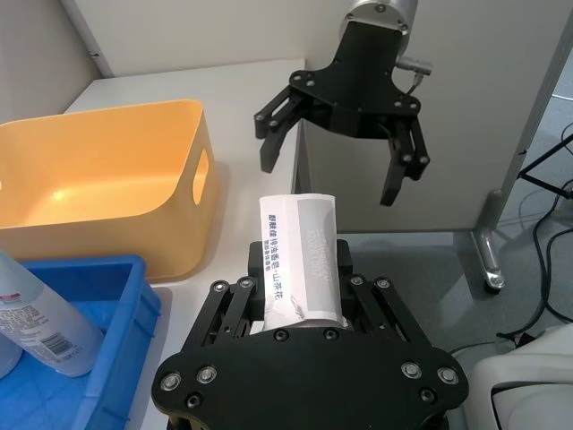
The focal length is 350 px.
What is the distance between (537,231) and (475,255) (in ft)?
0.932

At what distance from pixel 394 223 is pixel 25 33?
3.547ft

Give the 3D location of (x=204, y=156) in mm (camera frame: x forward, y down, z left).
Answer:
(441, -74, 102)

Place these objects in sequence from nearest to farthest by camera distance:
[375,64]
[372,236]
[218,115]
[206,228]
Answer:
[375,64] → [206,228] → [218,115] → [372,236]

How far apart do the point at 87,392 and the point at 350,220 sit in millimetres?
1024

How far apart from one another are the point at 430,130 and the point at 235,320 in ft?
3.014

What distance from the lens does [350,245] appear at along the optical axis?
4.329 ft

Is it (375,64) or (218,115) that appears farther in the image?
(218,115)

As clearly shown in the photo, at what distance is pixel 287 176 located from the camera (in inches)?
19.89

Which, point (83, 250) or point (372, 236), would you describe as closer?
point (83, 250)

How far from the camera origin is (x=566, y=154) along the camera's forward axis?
1.543 meters

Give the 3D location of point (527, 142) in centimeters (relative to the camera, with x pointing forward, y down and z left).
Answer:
(93.4, -19.5, -64.9)

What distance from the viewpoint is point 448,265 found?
1225 mm

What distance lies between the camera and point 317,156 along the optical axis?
996 millimetres

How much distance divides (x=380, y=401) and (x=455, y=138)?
97.6 centimetres

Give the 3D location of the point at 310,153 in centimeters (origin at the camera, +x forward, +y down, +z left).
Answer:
(99.1, -17.4, -6.8)

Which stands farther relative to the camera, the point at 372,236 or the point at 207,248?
the point at 372,236

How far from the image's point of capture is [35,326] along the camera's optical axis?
27.6cm

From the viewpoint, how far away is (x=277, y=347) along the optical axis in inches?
4.52

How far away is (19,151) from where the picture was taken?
17.35 inches

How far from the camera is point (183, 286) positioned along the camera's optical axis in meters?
0.399

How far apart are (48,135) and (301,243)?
43.0cm

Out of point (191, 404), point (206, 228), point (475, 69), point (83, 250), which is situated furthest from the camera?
point (475, 69)
